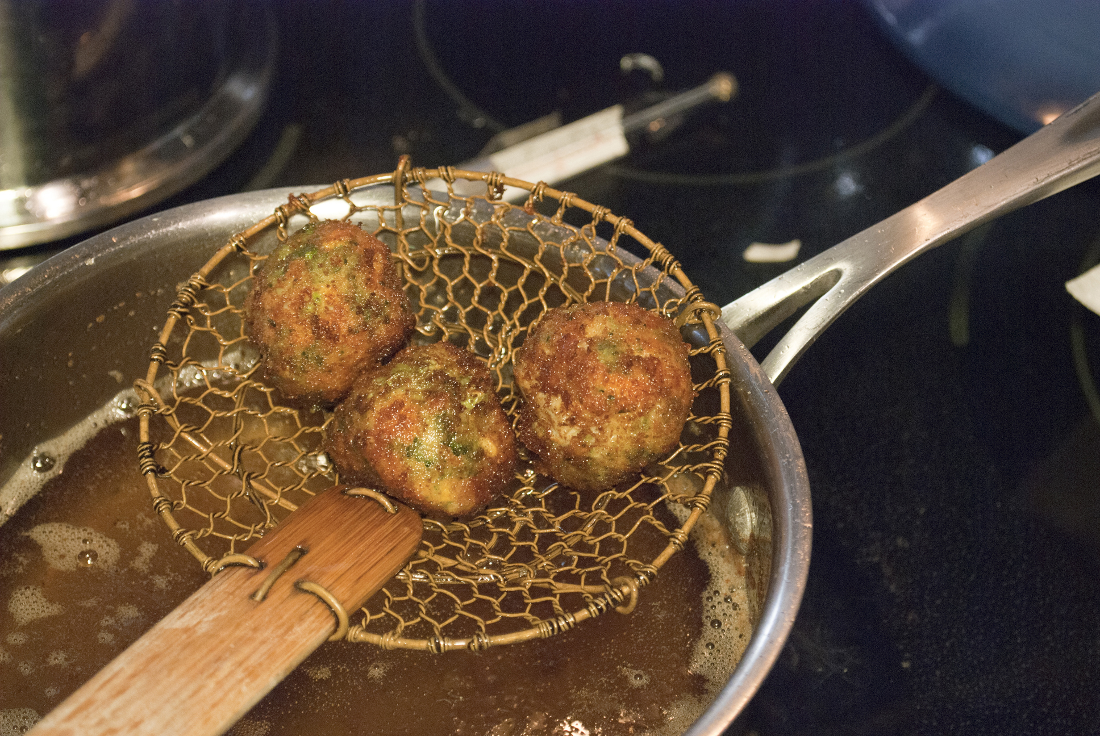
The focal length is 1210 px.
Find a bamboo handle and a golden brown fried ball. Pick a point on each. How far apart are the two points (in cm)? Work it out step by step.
Bamboo handle: pixel (244, 628), depth ≈ 23.9 cm
Golden brown fried ball: pixel (601, 392), depth ≈ 25.6 cm
Offset in the image plane ≈ 8.5 cm
Depth offset = 25.6 - 23.9 = 1.7 cm
Distance = √(offset in the image plane² + depth offset²) = √(8.5² + 1.7²) = 8.7 cm
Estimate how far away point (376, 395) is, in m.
0.262
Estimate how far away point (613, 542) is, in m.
0.295
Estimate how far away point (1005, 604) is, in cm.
30.2
